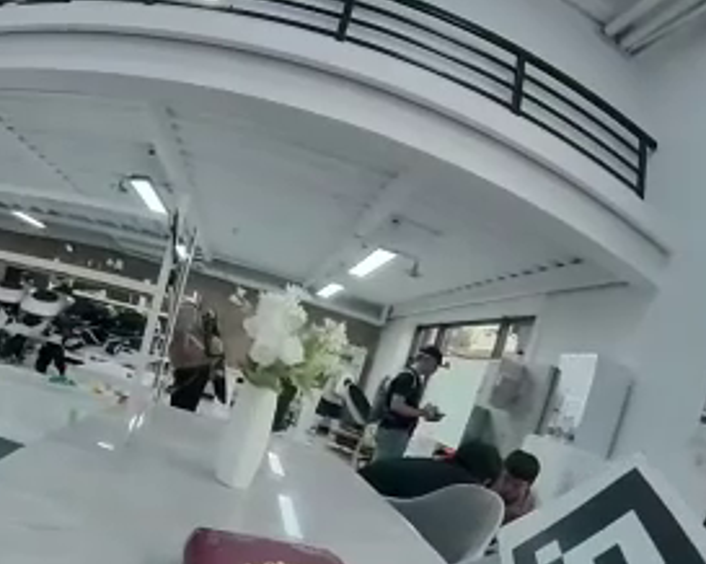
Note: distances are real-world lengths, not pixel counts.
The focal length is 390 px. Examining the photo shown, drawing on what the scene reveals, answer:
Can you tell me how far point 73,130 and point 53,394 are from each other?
2.73 meters

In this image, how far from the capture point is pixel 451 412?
4302mm

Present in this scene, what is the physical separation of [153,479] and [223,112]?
2545mm

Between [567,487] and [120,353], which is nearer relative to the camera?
[120,353]

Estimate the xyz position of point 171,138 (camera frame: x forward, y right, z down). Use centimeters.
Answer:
(332.7, -149.1, -135.0)

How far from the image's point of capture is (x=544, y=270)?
4.19 metres

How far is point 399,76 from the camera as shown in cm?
249.1

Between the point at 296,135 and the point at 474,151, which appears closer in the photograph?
the point at 474,151

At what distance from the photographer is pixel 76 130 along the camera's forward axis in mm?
3332

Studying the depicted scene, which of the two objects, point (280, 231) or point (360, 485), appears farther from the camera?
point (280, 231)

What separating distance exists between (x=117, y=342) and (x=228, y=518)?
6.493 ft

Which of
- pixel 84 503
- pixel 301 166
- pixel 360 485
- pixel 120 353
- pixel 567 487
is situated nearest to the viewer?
pixel 84 503

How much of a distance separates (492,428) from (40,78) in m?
4.46

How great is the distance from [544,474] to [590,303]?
169.9 centimetres

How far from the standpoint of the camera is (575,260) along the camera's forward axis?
12.497ft

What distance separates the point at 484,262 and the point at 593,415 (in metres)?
2.15

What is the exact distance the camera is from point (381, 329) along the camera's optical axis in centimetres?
524.6

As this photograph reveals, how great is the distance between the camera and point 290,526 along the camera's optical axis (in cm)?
47.7

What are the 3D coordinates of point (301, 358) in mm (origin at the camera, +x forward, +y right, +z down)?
(536, -69, 103)

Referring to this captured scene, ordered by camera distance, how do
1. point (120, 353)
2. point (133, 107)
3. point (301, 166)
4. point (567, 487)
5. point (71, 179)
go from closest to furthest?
point (120, 353) < point (567, 487) < point (133, 107) < point (301, 166) < point (71, 179)

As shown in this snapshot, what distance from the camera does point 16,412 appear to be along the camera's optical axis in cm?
192.7

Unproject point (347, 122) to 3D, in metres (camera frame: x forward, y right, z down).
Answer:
(2.436, -0.005, -0.938)

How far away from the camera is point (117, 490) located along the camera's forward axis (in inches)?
15.15
